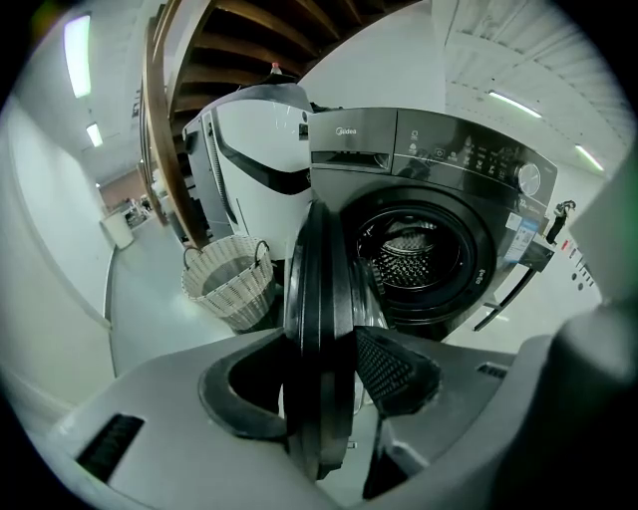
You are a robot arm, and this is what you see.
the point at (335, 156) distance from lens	12.3 inches
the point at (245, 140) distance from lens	18.7 inches
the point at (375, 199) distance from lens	12.7 inches
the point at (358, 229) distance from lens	15.6 inches
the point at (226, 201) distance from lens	25.5 inches
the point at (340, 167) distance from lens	12.7 inches
